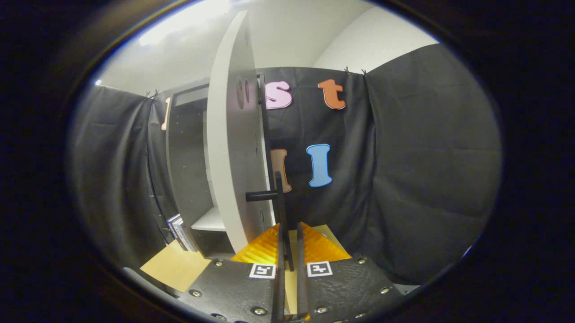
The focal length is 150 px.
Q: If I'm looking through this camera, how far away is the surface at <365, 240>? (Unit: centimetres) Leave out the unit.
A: 106.3
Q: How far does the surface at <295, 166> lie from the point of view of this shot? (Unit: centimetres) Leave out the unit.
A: 94.4
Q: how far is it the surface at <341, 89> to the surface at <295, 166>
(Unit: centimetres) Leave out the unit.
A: 75.6
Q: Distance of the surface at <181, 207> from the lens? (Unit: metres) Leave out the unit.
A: 0.421
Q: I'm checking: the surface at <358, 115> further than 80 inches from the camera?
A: no
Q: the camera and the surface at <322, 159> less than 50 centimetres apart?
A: no
